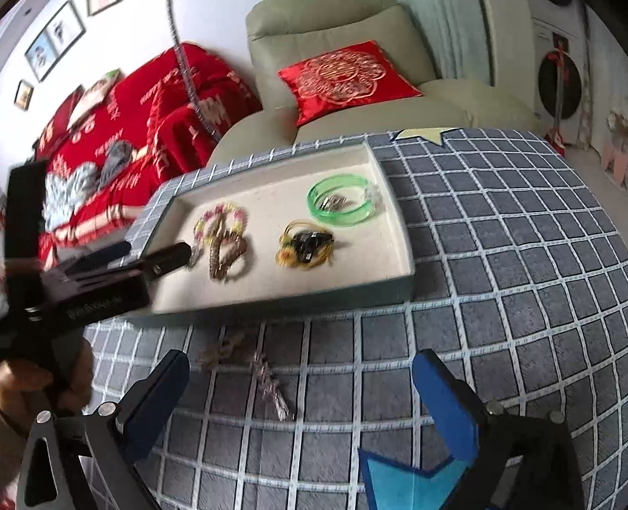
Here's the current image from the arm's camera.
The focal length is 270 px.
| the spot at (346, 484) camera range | 11.9 cm |
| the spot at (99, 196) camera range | 102.2 cm |
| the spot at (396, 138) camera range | 36.5 cm |
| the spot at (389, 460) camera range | 12.3 cm |
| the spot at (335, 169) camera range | 33.4 cm |
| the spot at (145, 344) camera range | 23.1 cm |
